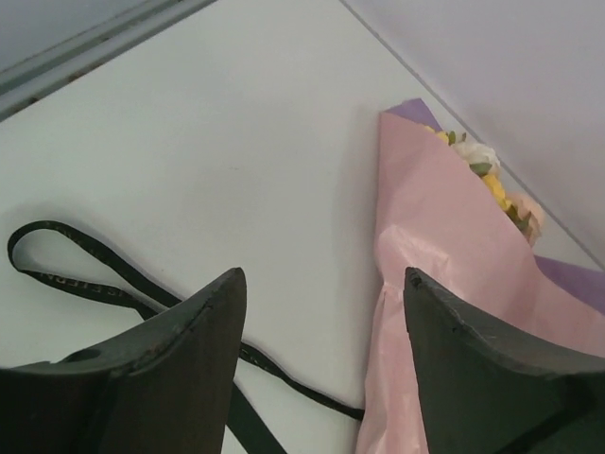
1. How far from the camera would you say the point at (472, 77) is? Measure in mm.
586
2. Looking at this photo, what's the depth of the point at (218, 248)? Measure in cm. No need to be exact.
39
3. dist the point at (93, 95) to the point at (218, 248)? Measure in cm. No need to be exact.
19
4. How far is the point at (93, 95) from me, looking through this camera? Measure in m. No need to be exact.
0.39
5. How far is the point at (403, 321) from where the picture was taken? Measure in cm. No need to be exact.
39
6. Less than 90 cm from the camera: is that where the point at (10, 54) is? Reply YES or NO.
YES
